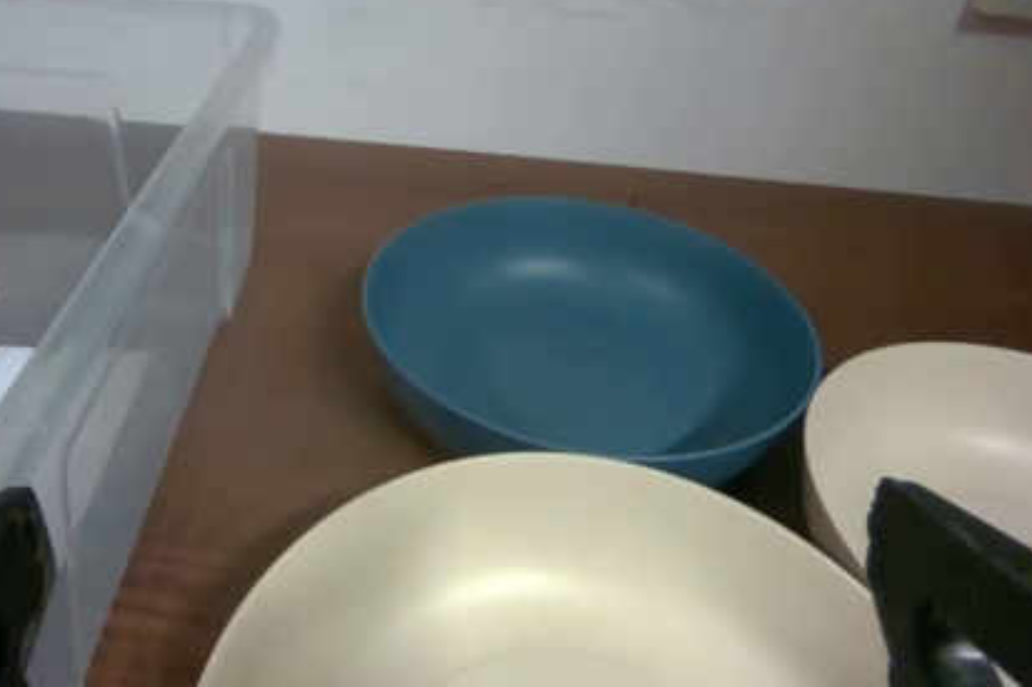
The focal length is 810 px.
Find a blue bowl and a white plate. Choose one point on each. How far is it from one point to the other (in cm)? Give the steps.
Blue bowl: pixel (583, 333), depth ≈ 42.1 cm
White plate: pixel (528, 570), depth ≈ 28.1 cm
Gap in the image plane ≈ 7.9 cm
Depth gap = 42.1 − 28.1 = 14.0 cm
Straight-line distance = √(gap in the image plane² + depth gap²) = √(7.9² + 14.0²) = 16.1 cm
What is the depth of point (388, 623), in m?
0.261
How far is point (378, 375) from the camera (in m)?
0.388
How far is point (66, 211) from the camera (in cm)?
47.0
